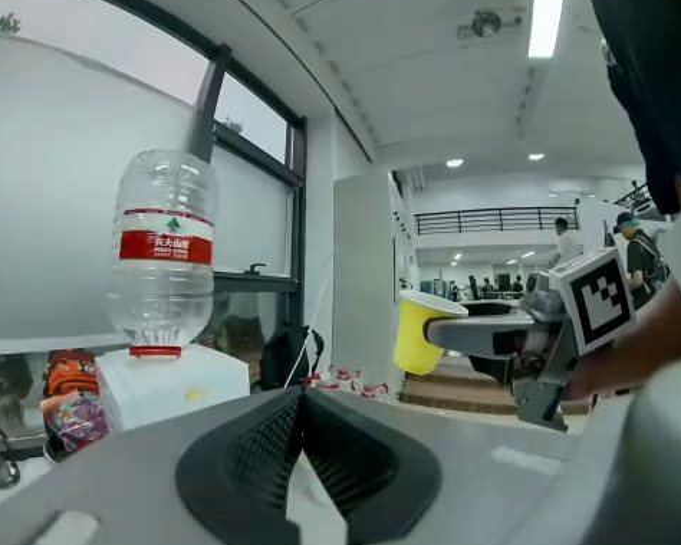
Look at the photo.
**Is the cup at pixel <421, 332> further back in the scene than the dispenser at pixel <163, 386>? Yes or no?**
No.

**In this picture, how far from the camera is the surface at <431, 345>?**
Around 0.20 m.

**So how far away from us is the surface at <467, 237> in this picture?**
Around 6.01 m.

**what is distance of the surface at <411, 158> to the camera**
Around 2.51 m.

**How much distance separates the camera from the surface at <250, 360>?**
Around 1.33 m.

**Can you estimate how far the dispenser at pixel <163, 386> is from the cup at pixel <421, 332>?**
Around 0.39 m.

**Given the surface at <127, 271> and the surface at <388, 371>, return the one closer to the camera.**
The surface at <127, 271>.

